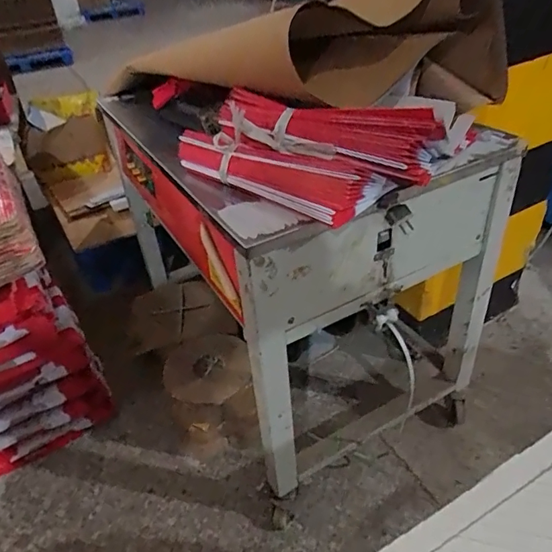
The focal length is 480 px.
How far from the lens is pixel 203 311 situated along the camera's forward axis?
4.672 feet

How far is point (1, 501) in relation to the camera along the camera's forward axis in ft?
3.899

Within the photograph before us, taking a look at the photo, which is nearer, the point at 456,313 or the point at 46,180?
the point at 456,313

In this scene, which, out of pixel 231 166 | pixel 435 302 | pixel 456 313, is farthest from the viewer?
pixel 435 302

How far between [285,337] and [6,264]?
21.72 inches

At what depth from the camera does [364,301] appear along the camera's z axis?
85.6cm

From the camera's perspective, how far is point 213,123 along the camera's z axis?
0.883m

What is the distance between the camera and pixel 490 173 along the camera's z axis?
82.5cm

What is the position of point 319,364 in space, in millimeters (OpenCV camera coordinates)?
(135, 271, 1479)

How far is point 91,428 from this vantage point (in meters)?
1.333

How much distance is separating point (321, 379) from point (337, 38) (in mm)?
982

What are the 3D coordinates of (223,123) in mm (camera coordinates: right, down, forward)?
(-90, -260, 823)

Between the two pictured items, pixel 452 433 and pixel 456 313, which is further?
pixel 452 433

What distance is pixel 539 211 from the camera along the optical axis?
1268 millimetres

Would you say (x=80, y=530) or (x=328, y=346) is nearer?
(x=80, y=530)

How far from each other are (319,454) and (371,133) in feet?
2.456

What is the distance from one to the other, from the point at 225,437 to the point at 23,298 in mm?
602

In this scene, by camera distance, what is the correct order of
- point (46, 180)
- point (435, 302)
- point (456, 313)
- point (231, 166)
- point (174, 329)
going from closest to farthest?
point (231, 166) < point (456, 313) < point (435, 302) < point (174, 329) < point (46, 180)

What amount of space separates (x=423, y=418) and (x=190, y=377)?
2.063 ft

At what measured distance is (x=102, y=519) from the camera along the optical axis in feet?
3.788

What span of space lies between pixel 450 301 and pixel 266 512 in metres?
0.688

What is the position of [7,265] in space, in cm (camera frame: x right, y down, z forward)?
(-50.9, -2.0, 91.2)

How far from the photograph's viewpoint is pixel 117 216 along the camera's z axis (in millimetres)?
1839
